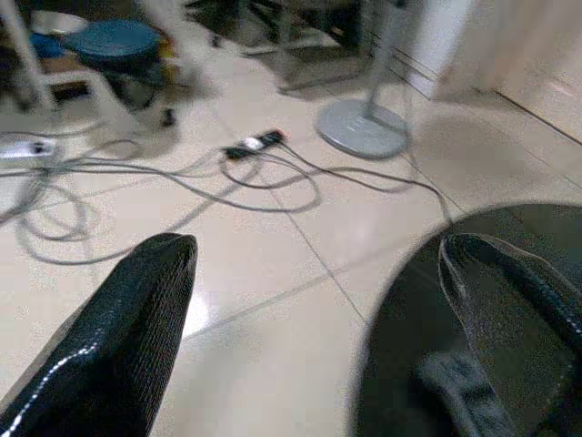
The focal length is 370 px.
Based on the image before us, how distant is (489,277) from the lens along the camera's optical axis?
8.0 centimetres

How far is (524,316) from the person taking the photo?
2.74 inches

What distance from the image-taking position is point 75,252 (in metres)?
0.931

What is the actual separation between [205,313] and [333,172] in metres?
0.603

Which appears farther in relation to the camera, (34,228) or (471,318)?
(34,228)

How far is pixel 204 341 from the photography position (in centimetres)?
82.6

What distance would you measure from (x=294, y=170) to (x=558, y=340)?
1.141 metres

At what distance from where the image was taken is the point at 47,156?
1.114 meters

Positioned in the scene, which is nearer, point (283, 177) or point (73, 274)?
point (73, 274)

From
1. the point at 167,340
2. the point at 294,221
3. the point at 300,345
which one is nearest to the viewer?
the point at 167,340

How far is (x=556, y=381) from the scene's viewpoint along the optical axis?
6.6 centimetres

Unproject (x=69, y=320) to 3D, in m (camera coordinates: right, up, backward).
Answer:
(-0.037, -0.018, -0.063)

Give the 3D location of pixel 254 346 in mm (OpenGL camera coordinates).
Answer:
(-81, -295, -829)

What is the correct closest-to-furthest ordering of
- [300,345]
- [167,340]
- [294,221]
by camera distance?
[167,340]
[300,345]
[294,221]

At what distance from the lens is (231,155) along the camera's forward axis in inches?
47.44

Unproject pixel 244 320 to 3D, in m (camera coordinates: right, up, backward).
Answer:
(-0.108, -0.246, -0.863)

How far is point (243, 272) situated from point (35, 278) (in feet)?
1.605

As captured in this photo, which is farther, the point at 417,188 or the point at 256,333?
the point at 417,188

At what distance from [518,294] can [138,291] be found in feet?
0.235

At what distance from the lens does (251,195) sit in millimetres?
1108

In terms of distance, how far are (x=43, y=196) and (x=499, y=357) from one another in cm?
121.6

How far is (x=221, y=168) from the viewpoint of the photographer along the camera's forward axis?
1.171m

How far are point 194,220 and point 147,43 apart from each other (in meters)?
0.523
